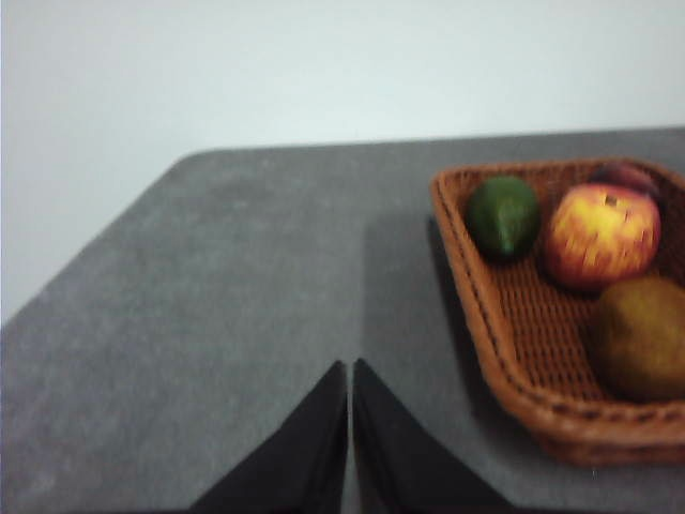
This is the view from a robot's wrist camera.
The real-world distance between the green fruit at (503, 215) and the golden fruit at (643, 338) is approximately 14 cm.
The golden fruit at (643, 338) lies at roughly 24 cm from the camera.
The camera sees the red-and-yellow apple at (600, 233) at a depth of 31 cm.
Comparing how far the green fruit at (503, 215) and point (582, 420) are from the camera, the farther is the green fruit at (503, 215).
The z-distance from the camera to point (590, 276) is 32 cm.
